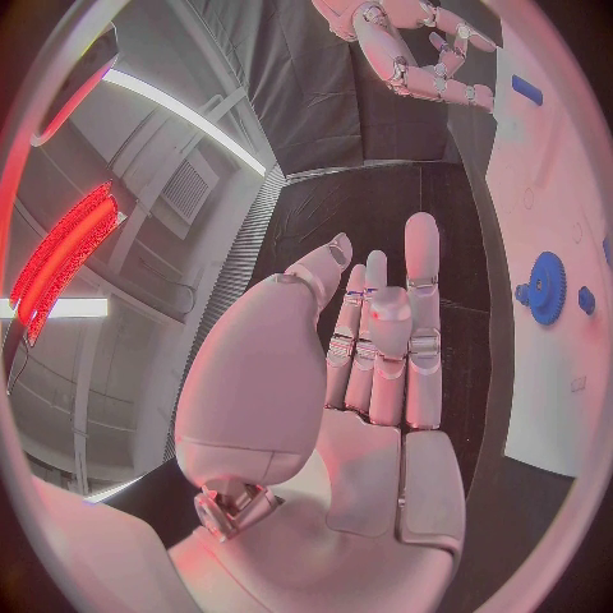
Where along the depth axis is the spot at pixel 169,413, counting from the camera? Round it. Reply in plain English.
Answer: The estimated depth of the spot at pixel 169,413 from the camera is 1.1 meters.
Is it the case that the spot at pixel 215,273 lies farther from the camera than the spot at pixel 239,277?
Answer: yep
Report the point-to-point distance between the spot at pixel 215,273 and the spot at pixel 446,358. Round it. Reply in plain English.
Answer: As the crow flies, the spot at pixel 215,273 to the spot at pixel 446,358 is 1.8 meters.
I'm trying to figure out how much farther back the spot at pixel 291,193 is than the spot at pixel 446,358. Any idea? Round it. Reply in plain English.
Answer: In this image, the spot at pixel 291,193 is behind the spot at pixel 446,358 by roughly 0.7 meters.
